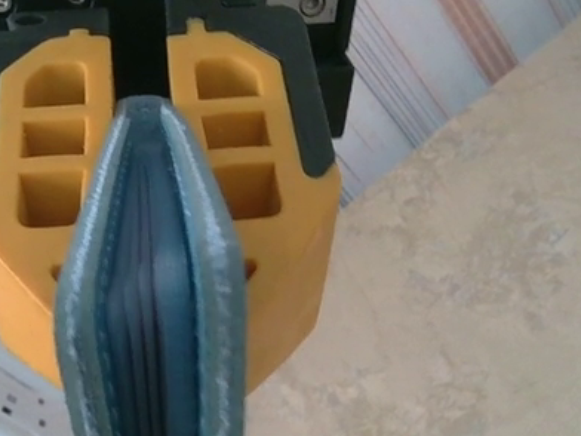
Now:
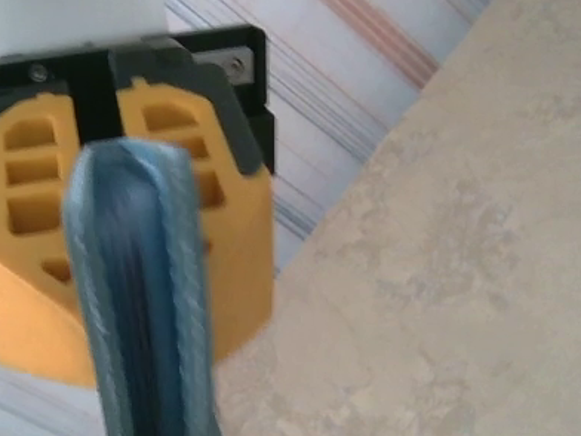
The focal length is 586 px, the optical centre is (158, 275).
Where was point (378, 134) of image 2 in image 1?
[437, 119]
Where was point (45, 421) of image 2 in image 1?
hidden
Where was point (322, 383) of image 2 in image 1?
[333, 359]
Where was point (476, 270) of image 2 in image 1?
[516, 285]
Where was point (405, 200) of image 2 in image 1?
[454, 196]
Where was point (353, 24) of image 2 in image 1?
out of view
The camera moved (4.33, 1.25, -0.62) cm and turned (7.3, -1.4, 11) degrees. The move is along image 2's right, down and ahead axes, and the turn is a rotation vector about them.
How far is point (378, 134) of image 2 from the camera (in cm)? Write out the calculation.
Match in image 1: (437, 119)
Lens distortion: small
Without the rotation = (437, 119) rotated by (-7.3, 1.4, -11) degrees = (418, 145)
Shift in x = 418 - 378 = 40 px
Pixels from centre = 418 - 158 = 260 px
Depth = (focal length · move right - pixels from centre · move ahead) / shift = (586 · 4.33 - 260 · (-0.62)) / 40 = (2537.38 - (-161.2)) / 40 = 2698.58 / 40 = 67.5 cm
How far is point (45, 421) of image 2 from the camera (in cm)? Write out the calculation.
Match in image 1: hidden, so can't triangulate
Depth by eye ≈ 79.2 cm
